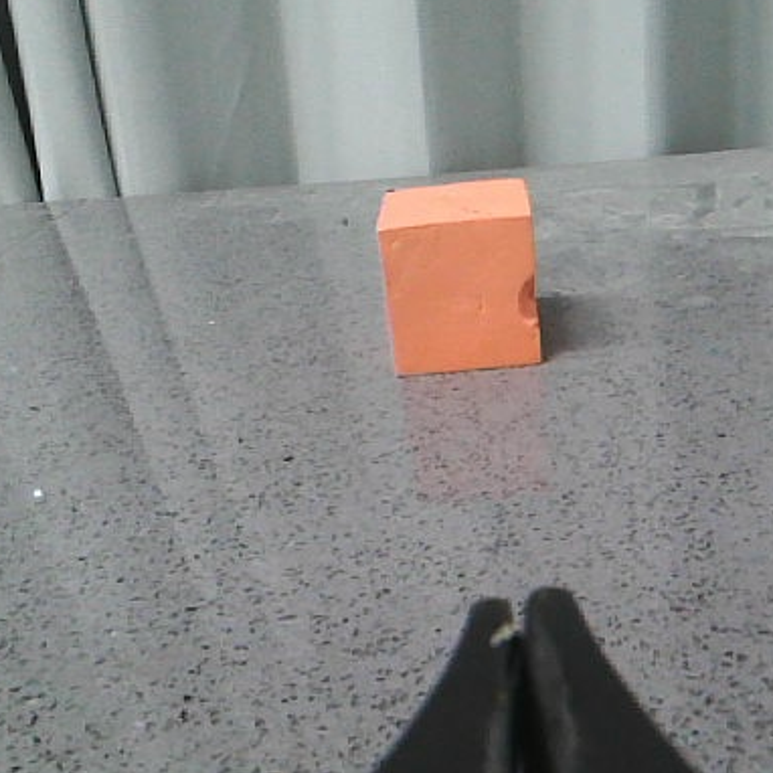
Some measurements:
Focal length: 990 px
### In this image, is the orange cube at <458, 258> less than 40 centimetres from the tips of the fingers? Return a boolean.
true

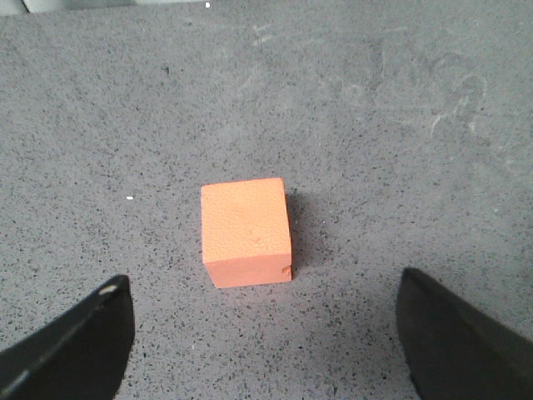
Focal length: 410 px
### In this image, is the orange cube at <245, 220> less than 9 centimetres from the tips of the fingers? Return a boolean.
false

